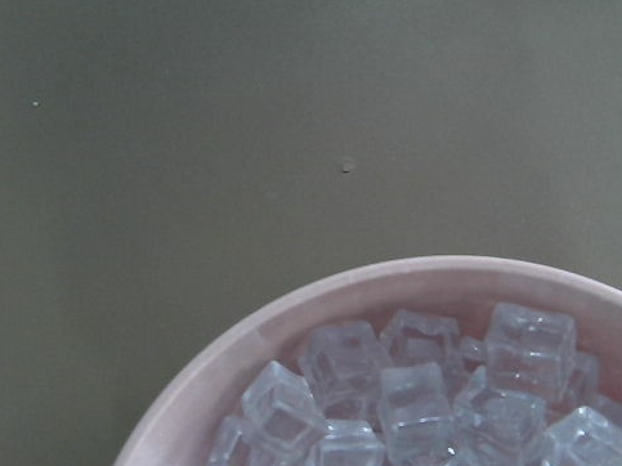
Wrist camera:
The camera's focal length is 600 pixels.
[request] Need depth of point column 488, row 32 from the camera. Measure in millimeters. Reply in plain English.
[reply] From the viewpoint of this photo, point column 488, row 32 is 256 millimeters away.
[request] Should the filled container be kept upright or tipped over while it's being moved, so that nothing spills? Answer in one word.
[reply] Upright
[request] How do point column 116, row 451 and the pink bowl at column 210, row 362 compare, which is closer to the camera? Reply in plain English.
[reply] In the comparison between point column 116, row 451 and the pink bowl at column 210, row 362, the closer to the camera is the pink bowl at column 210, row 362.
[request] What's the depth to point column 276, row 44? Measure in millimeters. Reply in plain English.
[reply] Along the camera's viewing axis, point column 276, row 44 is 263 millimeters out.
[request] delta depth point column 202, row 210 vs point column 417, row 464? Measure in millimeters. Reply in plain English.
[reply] From the camera, point column 202, row 210 is more distant than point column 417, row 464 by 67 millimeters.
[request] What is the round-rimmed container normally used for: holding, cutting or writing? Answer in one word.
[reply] Holding
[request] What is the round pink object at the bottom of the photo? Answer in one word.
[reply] Bowl
